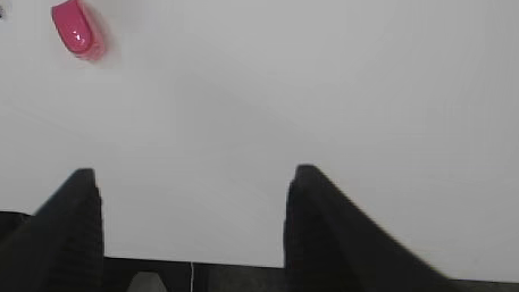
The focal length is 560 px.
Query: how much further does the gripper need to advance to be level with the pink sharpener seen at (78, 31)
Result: roughly 21.0 centimeters
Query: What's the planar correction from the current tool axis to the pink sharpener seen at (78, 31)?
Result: left: 6.2 centimeters and down: 4.4 centimeters
